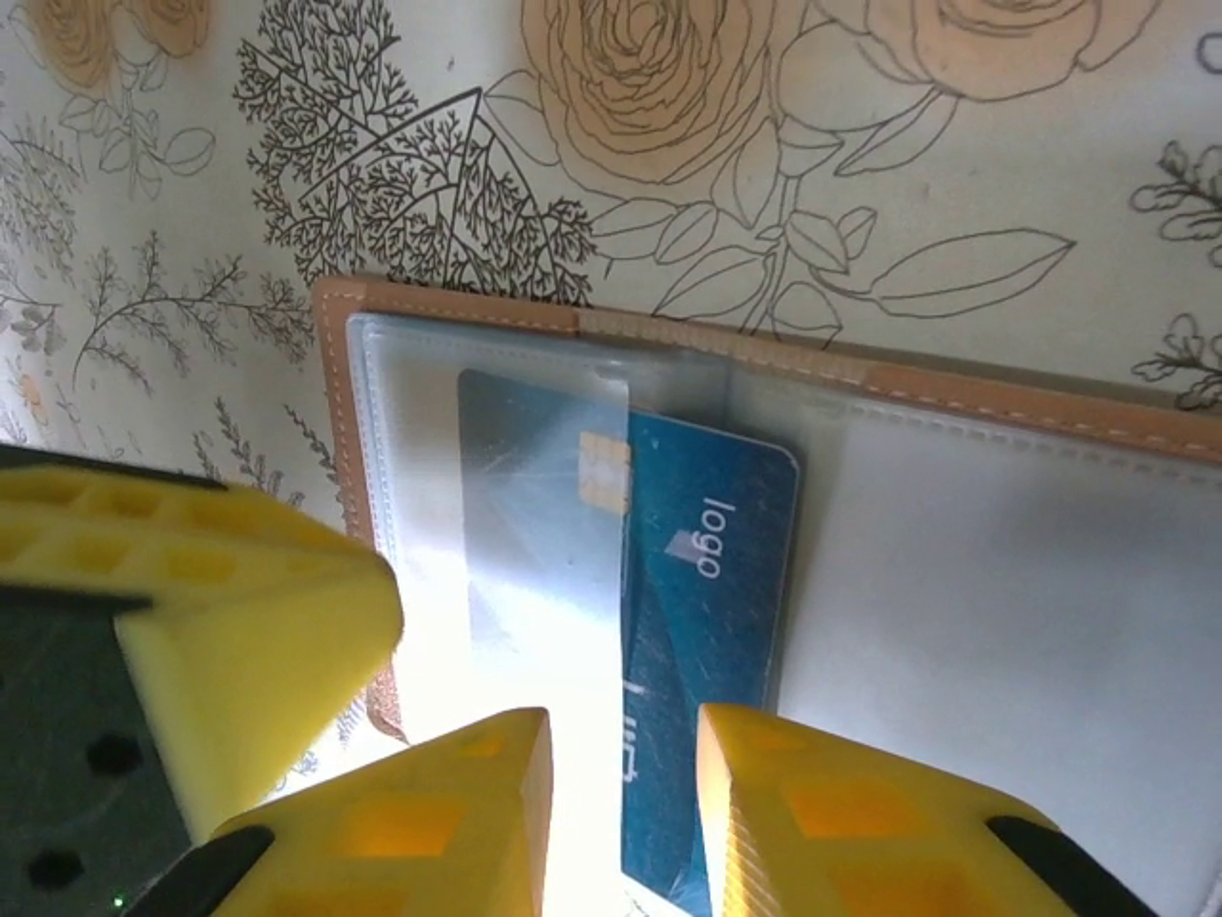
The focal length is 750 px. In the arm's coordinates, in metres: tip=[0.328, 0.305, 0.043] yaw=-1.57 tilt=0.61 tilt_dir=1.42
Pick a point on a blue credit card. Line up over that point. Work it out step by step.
Blue credit card: at (711, 497)
Going straight down, the gripper lands at: (705, 658)
Offset right in the image ≈ -0.001 m
Offset up in the image ≈ 0.025 m
Image right, in the arm's axes = (cos(yaw), sin(yaw)) = (cos(-1.57), sin(-1.57)) = (0.001, -1.000)
Image up, in the arm's axes = (-sin(yaw), cos(yaw)) = (1.000, 0.001)
Move = offset right · image right + offset up · image up = -0.001 · (0.001, -1.000) + 0.025 · (1.000, 0.001) = (0.025, 0.001) m
New position = tip + move = (0.328, 0.305) + (0.025, 0.001) = (0.353, 0.306) m
Distance to move = √(0.025² + 0.001²) = 0.025 m
Lined up before moving (within 0.02 m)? 0.025 ≥ 0.02, so no
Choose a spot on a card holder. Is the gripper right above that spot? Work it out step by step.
Card holder: at (1003, 612)
Going straight down, the gripper lands at: (705, 658)
Offset right in the image ≈ 0.036 m
Offset up in the image ≈ 0.017 m
Image right, in the arm's axes = (cos(yaw), sin(yaw)) = (cos(-1.57), sin(-1.57)) = (0.001, -1.000)
Image up, in the arm's axes = (-sin(yaw), cos(yaw)) = (1.000, 0.001)
Move = offset right · image right + offset up · image up = 0.036 · (0.001, -1.000) + 0.017 · (1.000, 0.001) = (0.017, -0.036) m
New position = tip + move = (0.328, 0.305) + (0.017, -0.036) = (0.345, 0.269) m
Distance to move = √(0.017² + (-0.036)²) = 0.040 m
Lined up (within 0.02 m)? 0.040 ≥ 0.02, so no
